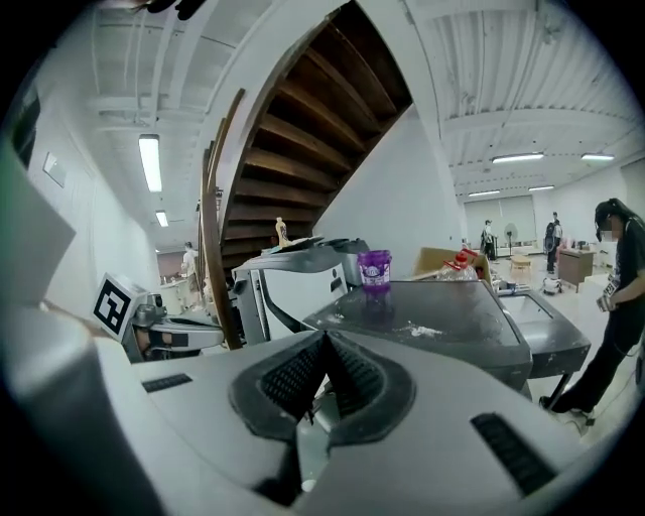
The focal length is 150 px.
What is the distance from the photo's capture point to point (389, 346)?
0.08 meters

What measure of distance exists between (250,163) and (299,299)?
1047 millimetres

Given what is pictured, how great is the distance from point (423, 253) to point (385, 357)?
132.9cm

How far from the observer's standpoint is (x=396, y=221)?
60.74 inches

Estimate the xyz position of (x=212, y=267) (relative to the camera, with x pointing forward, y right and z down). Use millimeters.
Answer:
(1331, -1174, 121)

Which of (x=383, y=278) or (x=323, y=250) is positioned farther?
(x=323, y=250)

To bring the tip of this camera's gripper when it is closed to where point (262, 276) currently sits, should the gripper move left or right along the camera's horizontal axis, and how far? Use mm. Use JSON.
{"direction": "left", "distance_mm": 337}

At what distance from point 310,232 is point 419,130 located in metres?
1.90

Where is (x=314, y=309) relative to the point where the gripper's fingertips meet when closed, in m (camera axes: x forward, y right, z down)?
(0.615, -0.056, 0.213)

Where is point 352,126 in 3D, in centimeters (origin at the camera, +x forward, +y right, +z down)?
(128.4, 25.0, -133.0)

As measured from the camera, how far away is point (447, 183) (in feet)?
4.68

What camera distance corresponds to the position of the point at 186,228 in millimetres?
3478

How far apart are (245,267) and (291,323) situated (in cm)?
43.4

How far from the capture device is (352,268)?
135.3cm

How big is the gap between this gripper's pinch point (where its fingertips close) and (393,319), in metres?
0.38

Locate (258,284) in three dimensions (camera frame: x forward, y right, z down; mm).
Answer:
(783, -378, 159)

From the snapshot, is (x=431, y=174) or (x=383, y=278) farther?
(x=431, y=174)

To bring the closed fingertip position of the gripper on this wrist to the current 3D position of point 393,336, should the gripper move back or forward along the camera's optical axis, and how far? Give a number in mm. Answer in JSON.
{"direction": "forward", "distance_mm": 219}

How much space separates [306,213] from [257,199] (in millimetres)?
794

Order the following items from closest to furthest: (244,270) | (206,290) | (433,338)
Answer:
(433,338)
(244,270)
(206,290)

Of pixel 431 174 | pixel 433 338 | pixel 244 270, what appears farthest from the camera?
pixel 431 174

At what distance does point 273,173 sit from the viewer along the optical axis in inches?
48.47

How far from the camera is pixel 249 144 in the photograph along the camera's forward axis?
0.84 metres

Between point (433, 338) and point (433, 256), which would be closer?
point (433, 338)

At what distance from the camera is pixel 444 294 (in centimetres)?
48.0

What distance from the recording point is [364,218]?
1.75 metres

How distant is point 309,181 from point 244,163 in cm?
72.6
